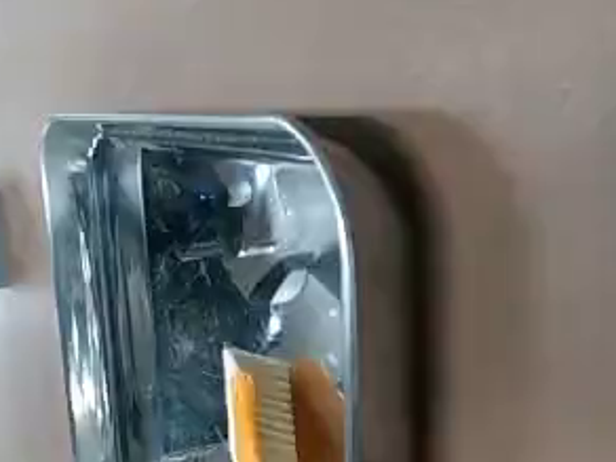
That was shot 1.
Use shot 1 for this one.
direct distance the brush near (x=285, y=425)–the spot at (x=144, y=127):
12.6 centimetres
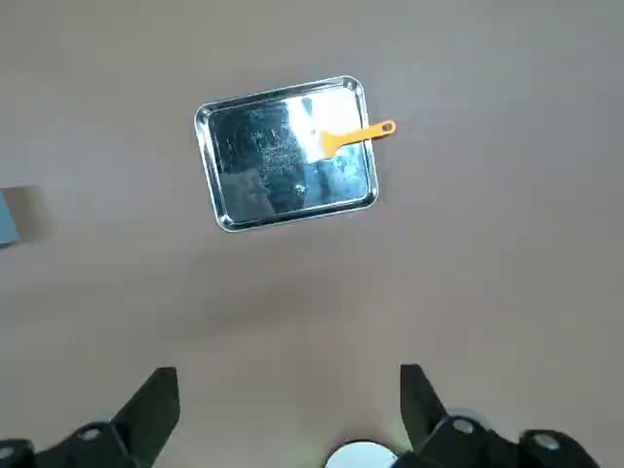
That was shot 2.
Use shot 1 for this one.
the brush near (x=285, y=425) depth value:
19.4 centimetres
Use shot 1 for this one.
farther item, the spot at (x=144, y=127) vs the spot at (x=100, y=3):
The spot at (x=100, y=3)
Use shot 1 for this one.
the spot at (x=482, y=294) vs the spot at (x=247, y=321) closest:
The spot at (x=482, y=294)
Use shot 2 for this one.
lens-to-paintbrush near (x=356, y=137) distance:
58.4 centimetres
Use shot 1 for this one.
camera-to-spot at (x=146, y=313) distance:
33.9 centimetres
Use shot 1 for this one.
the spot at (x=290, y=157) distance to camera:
20.6 centimetres
